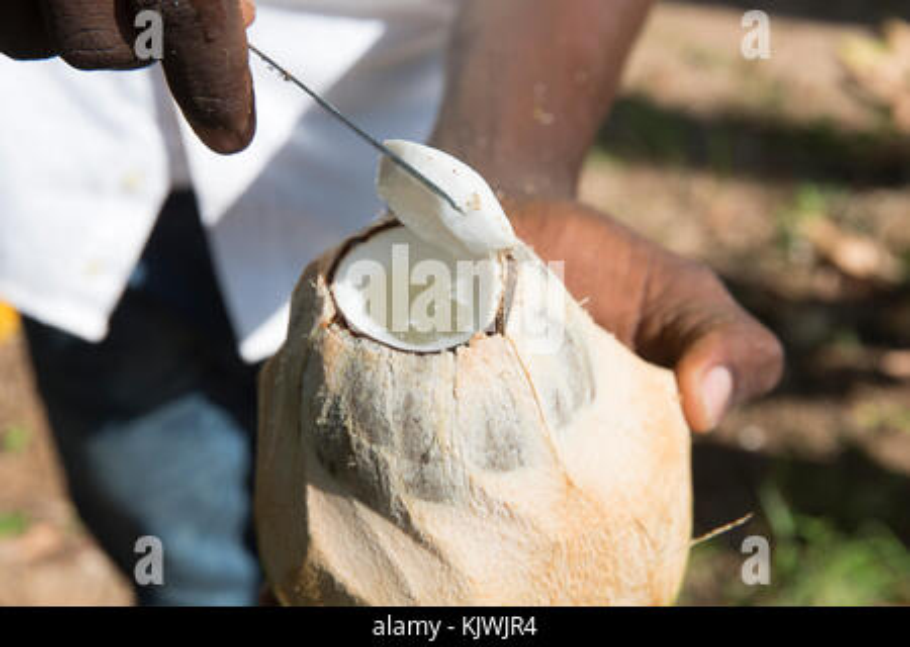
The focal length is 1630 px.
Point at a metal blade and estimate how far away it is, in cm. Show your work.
Position in the image: (358, 130)
Edge pixels: (249, 45), (462, 211)
Size in the image = sqrt((462 - 249)^2 + (211 - 45)^2) = 270 px
Actual size ≈ 7.7 cm
Depth = focal length * actual size / size in the image = 1630 * 7.7 / 270 = 46.5 cm
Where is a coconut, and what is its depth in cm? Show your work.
Position in the image: (462, 425)
Edge pixels: (304, 275), (664, 603)
Size in the image = sqrt((664 - 304)^2 + (603 - 275)^2) = 487 px
Actual size ≈ 15.8 cm
Depth = focal length * actual size / size in the image = 1630 * 15.8 / 487 = 52.9 cm
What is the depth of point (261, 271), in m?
0.682
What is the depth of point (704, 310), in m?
0.609
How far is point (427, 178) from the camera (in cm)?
49.2
